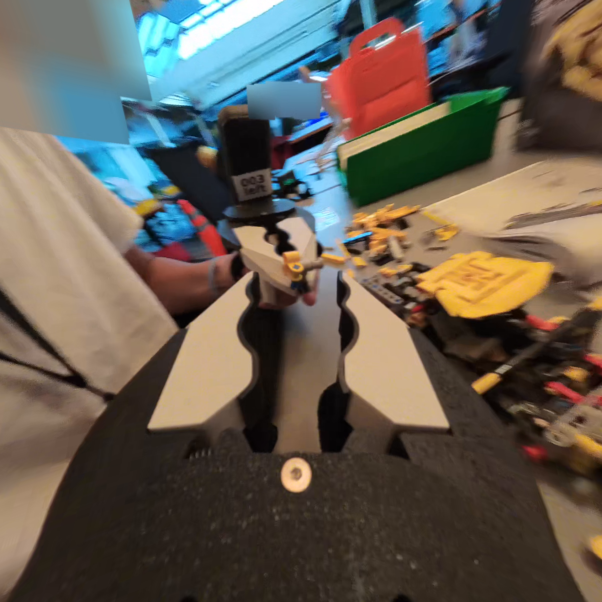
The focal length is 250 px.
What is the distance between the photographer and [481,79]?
0.861 meters

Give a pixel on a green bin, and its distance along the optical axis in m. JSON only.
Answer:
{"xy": [423, 156], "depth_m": 0.476}

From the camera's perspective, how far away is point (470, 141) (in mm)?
462

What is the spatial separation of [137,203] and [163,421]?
13.724 feet

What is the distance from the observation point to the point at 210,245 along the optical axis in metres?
2.441

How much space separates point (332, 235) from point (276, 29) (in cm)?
692.2

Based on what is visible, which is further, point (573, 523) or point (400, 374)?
point (573, 523)

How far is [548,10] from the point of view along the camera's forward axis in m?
0.349

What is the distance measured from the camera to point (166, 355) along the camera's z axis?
82mm

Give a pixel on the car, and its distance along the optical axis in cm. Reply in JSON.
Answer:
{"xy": [482, 283], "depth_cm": 16.6}

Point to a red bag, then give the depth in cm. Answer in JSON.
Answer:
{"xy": [381, 81], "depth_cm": 85.0}

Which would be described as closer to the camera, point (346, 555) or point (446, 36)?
point (346, 555)

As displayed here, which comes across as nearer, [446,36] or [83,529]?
[83,529]

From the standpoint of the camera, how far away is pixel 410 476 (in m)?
0.049

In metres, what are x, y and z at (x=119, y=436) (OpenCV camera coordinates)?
(-0.043, 0.032, 0.060)

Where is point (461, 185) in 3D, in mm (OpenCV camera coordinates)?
(279, -200, 439)

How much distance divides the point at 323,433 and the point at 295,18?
7.368 meters

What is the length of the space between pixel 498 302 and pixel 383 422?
0.436ft

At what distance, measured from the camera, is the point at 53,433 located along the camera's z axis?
19.6 centimetres

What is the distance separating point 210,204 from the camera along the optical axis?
3.704ft
